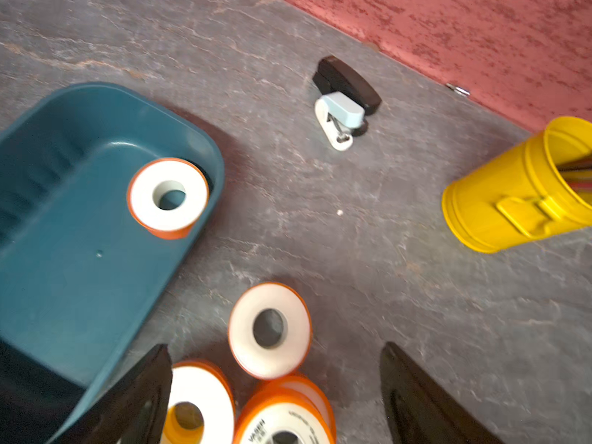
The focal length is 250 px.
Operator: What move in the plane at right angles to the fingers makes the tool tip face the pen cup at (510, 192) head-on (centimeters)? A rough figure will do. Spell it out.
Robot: twenty-two centimetres right, then zero centimetres up
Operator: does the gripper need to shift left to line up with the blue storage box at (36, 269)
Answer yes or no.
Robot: yes
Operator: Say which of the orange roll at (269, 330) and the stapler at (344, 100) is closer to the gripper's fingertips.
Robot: the orange roll
